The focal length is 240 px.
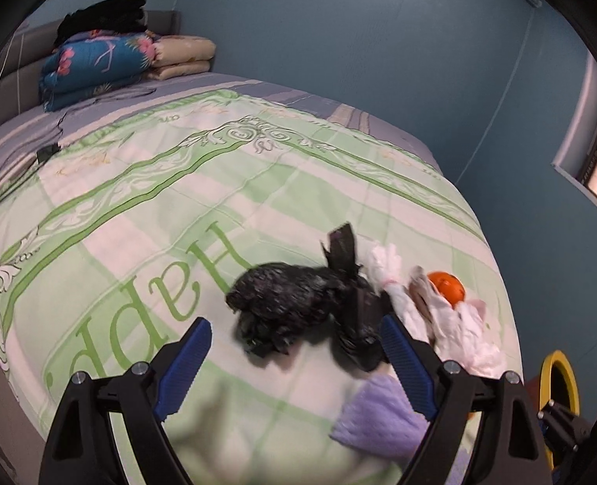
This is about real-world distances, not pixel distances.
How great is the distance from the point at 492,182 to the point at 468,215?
88.9 cm

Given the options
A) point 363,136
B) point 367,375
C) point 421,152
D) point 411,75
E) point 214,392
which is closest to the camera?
point 214,392

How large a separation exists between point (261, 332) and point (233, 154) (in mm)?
336

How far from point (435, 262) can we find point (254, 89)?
4.184 ft

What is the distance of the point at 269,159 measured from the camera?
404 millimetres

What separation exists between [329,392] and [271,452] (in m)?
0.064

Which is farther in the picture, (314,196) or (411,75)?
(411,75)

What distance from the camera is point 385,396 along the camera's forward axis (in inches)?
5.11

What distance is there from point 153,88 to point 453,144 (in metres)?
1.820

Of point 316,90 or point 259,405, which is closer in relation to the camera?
point 259,405

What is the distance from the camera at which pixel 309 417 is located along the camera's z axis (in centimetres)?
13.5

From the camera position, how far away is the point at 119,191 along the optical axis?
0.824 ft

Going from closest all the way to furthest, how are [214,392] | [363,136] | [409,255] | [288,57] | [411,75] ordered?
[214,392], [409,255], [363,136], [411,75], [288,57]

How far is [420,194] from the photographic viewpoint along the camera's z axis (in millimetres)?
459

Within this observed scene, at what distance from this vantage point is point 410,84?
118.0 centimetres

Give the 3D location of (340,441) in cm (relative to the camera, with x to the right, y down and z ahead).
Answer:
(3.0, 14.0, 12.4)

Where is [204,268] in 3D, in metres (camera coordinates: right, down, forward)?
(-0.086, 0.023, 0.209)

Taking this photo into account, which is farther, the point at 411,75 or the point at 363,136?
the point at 411,75

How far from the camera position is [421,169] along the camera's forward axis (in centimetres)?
59.2

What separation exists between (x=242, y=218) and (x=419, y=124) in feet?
5.123

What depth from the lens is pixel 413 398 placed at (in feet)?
0.222

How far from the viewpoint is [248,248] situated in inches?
9.56

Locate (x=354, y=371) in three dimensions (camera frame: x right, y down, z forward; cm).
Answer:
(4.5, 10.3, 16.9)
